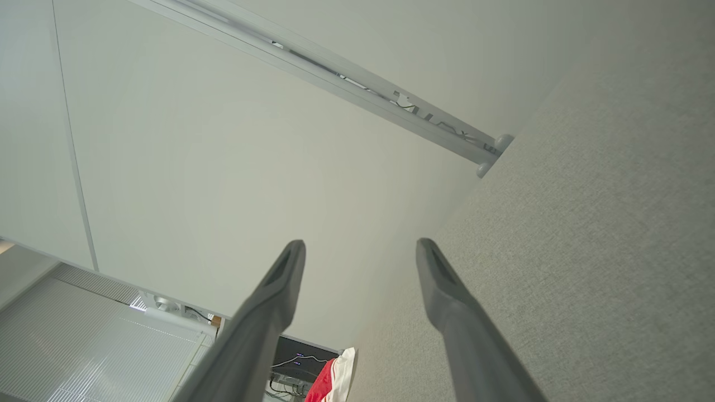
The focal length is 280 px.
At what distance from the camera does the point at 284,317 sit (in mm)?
83

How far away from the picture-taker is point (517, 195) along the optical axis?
0.29m

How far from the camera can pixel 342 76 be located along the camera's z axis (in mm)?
583

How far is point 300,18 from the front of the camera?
52.6cm

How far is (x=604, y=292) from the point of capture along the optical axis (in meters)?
0.16

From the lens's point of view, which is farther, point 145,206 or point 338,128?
point 145,206

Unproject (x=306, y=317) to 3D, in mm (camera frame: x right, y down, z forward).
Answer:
(-198, 368, 1065)

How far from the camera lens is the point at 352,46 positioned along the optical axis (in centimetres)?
54.4

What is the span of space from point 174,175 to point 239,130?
0.26 m

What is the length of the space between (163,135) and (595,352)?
0.88m

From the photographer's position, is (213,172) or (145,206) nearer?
(213,172)

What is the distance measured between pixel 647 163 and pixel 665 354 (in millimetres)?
118

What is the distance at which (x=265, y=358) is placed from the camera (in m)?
0.07

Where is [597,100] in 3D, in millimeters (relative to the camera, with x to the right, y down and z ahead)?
(210, -107, 233)

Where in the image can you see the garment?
(332, 379)

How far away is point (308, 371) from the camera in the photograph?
189.0cm

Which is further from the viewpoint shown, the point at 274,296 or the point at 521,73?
the point at 521,73

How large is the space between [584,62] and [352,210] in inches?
22.06
